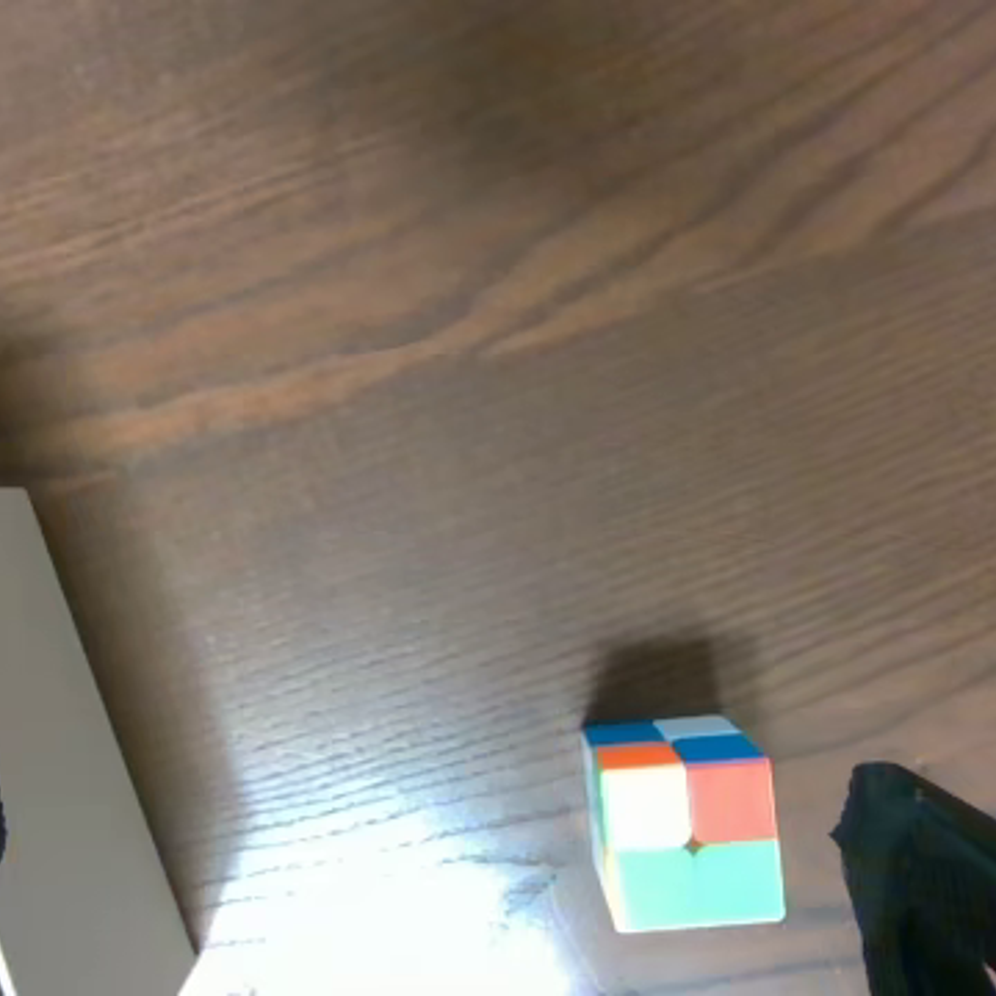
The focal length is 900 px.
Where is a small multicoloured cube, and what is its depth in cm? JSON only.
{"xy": [681, 803], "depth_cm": 26.4}
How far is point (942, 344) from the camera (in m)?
0.309
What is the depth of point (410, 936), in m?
0.321
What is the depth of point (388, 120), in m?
0.321
